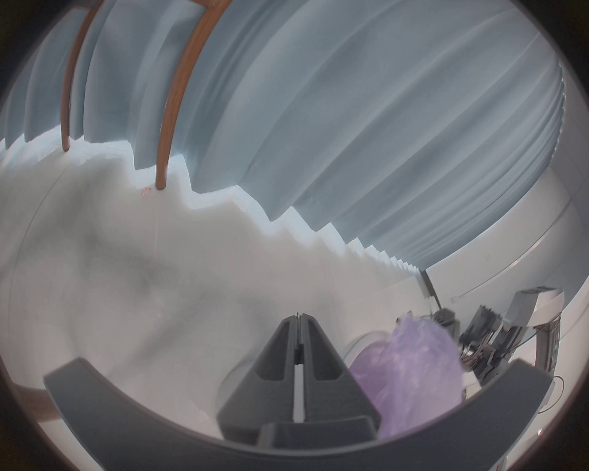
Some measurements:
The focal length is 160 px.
Question: Depth of the surface at column 427, row 174 from the viewer?
[a] 16.2 inches
[b] 141.6 inches
[c] 68.8 inches
[d] 33.4 inches
Answer: a

Question: What depth would a depth sensor at the camera report for the surface at column 246, row 218?
[a] 9.2 inches
[b] 17.4 inches
Answer: b

Question: Which sits further from the lens, the surface at column 204, row 254 or the surface at column 376, row 157?
[a] the surface at column 204, row 254
[b] the surface at column 376, row 157
Answer: b

Question: How far from the camera would you say the surface at column 280, row 117 is?
[a] 11.4 inches
[b] 19.8 inches
Answer: a

Question: What depth does the camera see the surface at column 372, row 190 at?
[a] 37.8 inches
[b] 19.9 inches
Answer: b

Question: Camera-to-surface at column 303, row 145 range?
[a] 11.9 inches
[b] 5.7 inches
Answer: a

Question: What is the Euclidean distance between the surface at column 376, row 157 and the surface at column 372, row 190?
[a] 14.0 inches
[b] 6.4 inches
Answer: b

